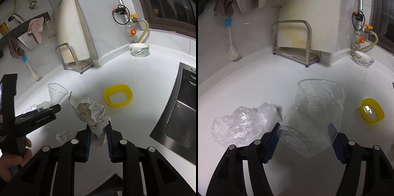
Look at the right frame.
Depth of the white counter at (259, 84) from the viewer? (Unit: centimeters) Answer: Approximately 25.3 centimeters
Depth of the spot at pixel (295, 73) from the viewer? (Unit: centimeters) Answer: Approximately 29.0 centimeters
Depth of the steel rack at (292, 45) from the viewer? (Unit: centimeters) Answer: Approximately 31.3 centimeters
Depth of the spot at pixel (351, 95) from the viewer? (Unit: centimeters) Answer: Approximately 22.5 centimeters
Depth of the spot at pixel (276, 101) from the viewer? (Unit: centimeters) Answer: Approximately 20.9 centimeters
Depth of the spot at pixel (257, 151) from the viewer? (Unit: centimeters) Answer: Approximately 6.2 centimeters
